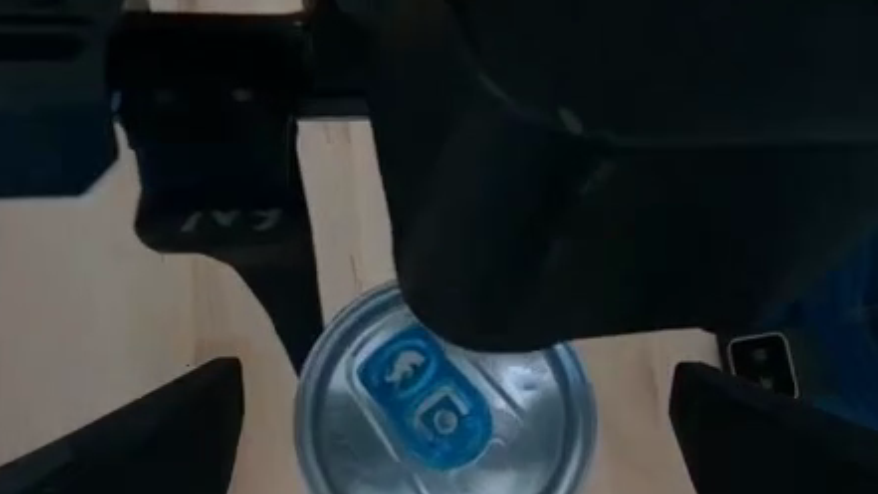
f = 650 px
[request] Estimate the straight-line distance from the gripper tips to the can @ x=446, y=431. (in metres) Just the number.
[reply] 0.009
